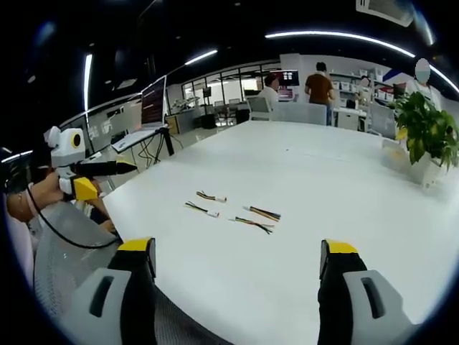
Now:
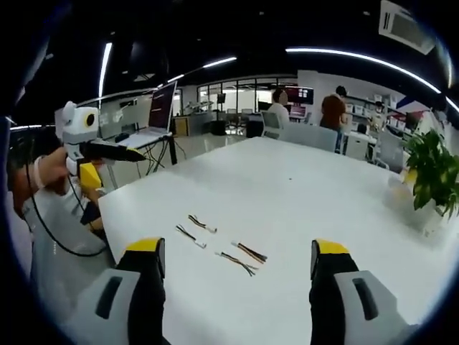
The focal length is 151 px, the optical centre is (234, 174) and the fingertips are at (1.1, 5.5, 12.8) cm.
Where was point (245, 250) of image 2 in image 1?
[258, 212]
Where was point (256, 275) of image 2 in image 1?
[273, 232]
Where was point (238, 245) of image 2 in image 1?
[250, 208]
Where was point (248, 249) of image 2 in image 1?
[261, 211]
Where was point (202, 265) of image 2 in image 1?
[218, 232]
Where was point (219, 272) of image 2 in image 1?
[236, 235]
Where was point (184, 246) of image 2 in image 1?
[196, 218]
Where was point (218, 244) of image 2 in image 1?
[230, 211]
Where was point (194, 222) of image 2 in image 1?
[203, 197]
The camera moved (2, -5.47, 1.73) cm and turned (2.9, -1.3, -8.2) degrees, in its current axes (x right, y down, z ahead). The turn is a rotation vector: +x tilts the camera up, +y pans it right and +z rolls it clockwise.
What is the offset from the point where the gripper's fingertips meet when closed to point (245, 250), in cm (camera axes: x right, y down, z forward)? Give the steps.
Match in image 1: (258, 212)
Lens distortion: too large to triangulate
Depth ≈ 28.1 cm
Right of the camera ≈ 2.4 cm
Down from the camera ≈ 15.6 cm
Offset = (right, down, depth) - fingertips = (2.4, 15.6, 28.1) - (1.1, 5.5, 12.8) = (1.3, 10.1, 15.3) cm
Between the fingers? no
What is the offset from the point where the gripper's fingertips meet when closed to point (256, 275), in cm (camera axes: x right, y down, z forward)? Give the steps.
Match in image 1: (273, 232)
Lens distortion: too large to triangulate
Depth ≈ 22.7 cm
Right of the camera ≈ 4.1 cm
Down from the camera ≈ 18.3 cm
Offset = (right, down, depth) - fingertips = (4.1, 18.3, 22.7) - (1.1, 5.5, 12.8) = (3.0, 12.8, 9.9) cm
Between the fingers? no
